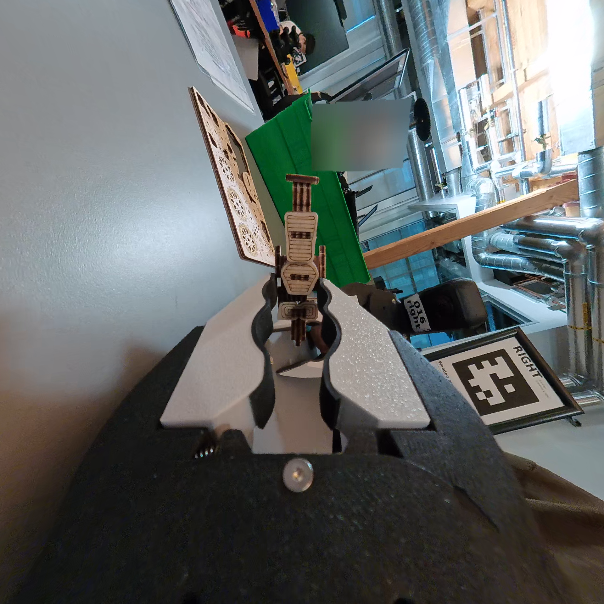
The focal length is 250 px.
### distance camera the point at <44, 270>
8.1 cm

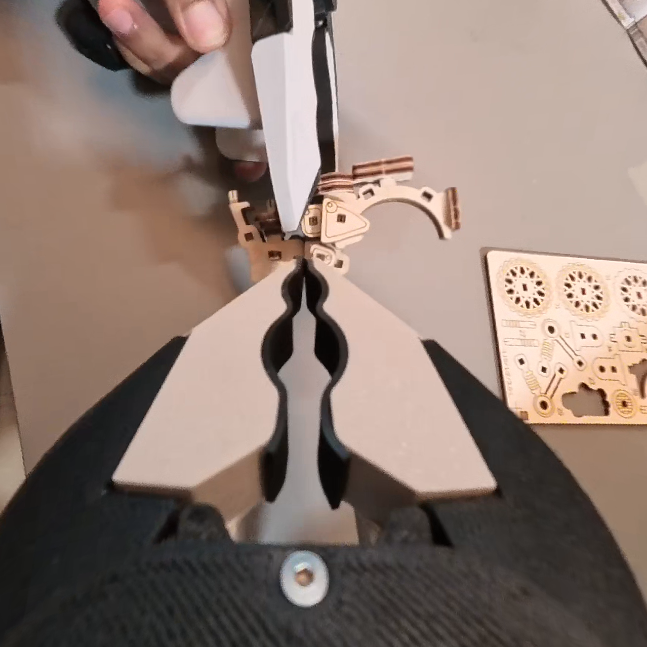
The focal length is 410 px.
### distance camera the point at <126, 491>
6.4 cm

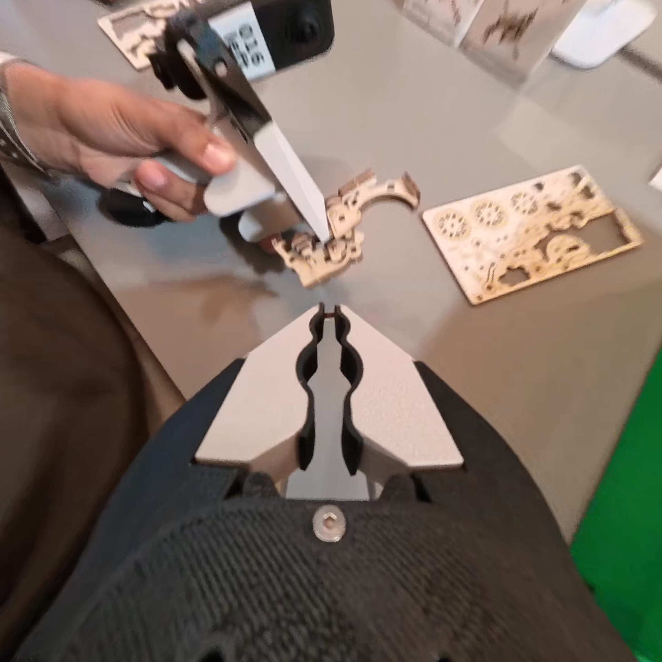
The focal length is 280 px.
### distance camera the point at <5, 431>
14.8 cm

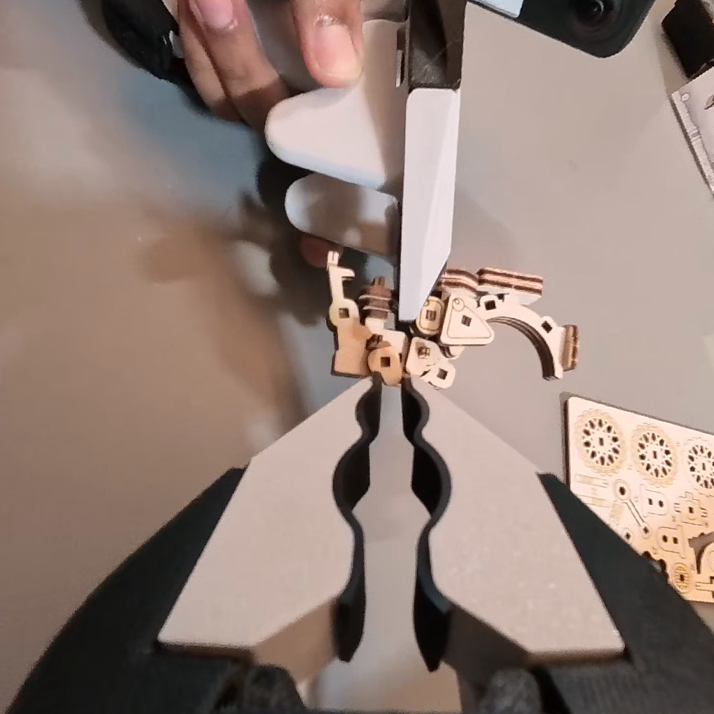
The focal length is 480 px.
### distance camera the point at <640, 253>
29.7 cm

